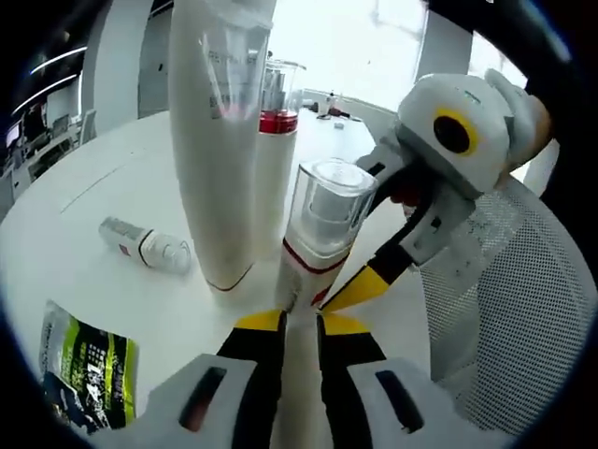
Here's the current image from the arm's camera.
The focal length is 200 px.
The camera is separated from the red-collared bottle at [276, 131] by 113 mm.
Of the large white tube at [220, 140] and pixel [191, 299], the one farther from the camera is pixel [191, 299].
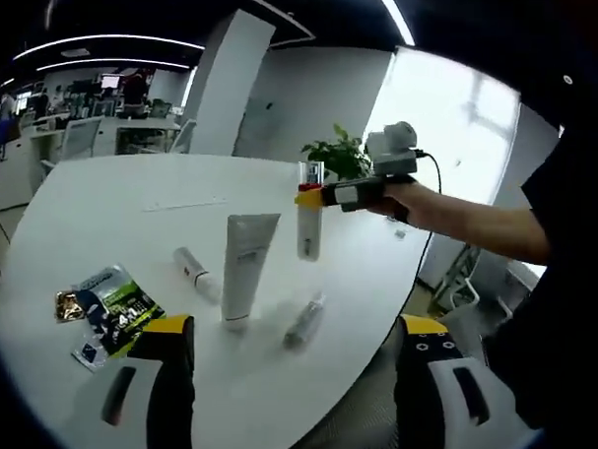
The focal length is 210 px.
The camera is separated from the white tube at [244, 265] by 217 mm.
Of pixel [241, 91] and the small white bottle at [194, 272], the one farther from the camera is pixel [241, 91].
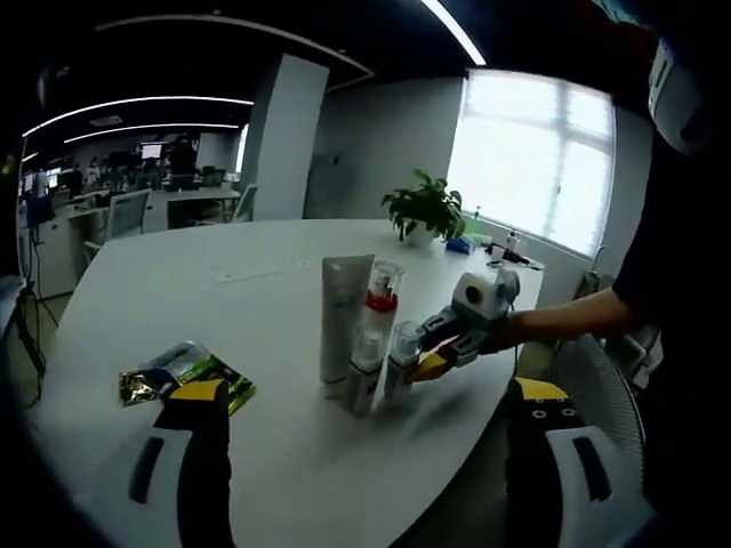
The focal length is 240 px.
The camera is separated from the red collar at [383, 299] by 281 mm.
Of the potted plant at [425, 208] and pixel [527, 151], the one farther from the camera is pixel [527, 151].
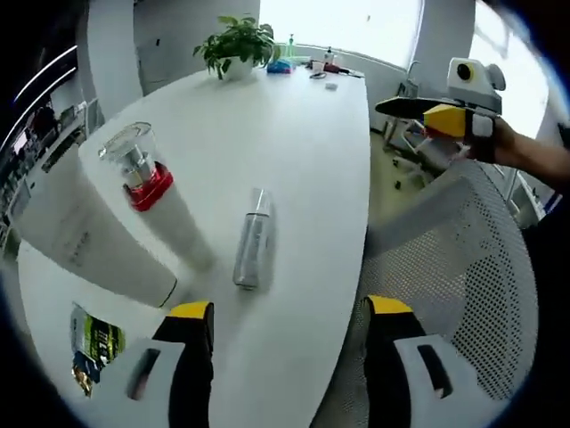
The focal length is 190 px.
The camera is separated from the white worktop at [303, 124] by 415 mm.
Of the pump bottle at [160, 209] and pixel [244, 155], the one farther from the camera is pixel [244, 155].
